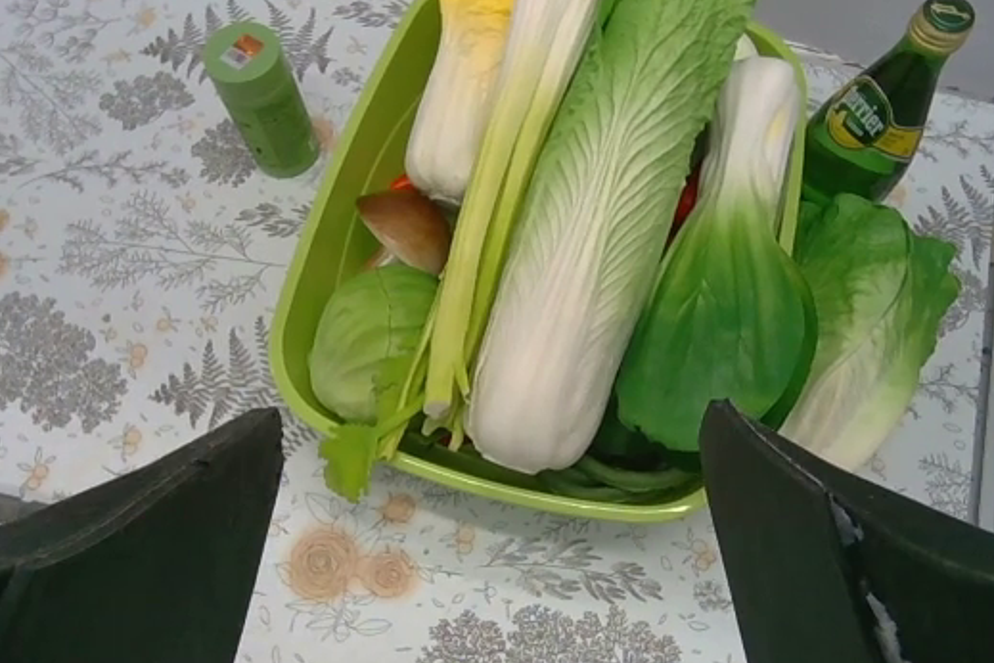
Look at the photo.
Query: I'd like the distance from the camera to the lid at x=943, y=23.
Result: 36.4 centimetres
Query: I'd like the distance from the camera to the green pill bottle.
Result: 46.9 centimetres
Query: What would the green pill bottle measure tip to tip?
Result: 11.1 centimetres
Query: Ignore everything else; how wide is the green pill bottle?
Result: 4.6 centimetres
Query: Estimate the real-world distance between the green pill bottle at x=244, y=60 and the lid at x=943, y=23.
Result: 39.2 centimetres
